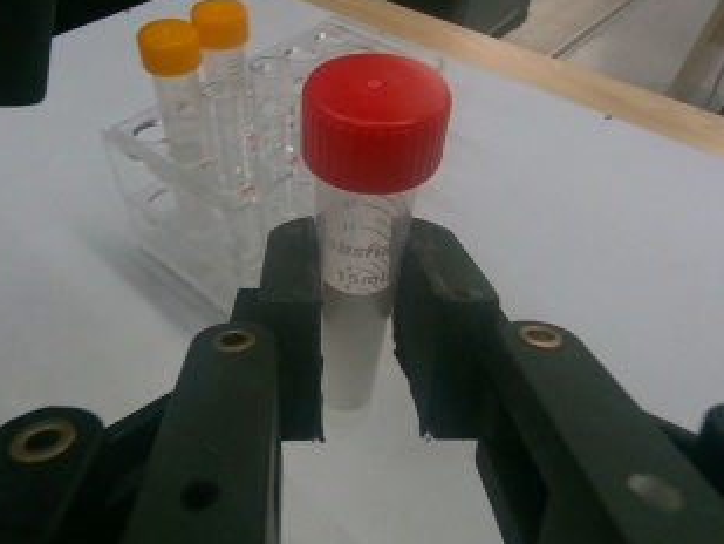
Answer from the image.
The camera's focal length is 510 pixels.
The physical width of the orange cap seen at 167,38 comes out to 0.019 metres.
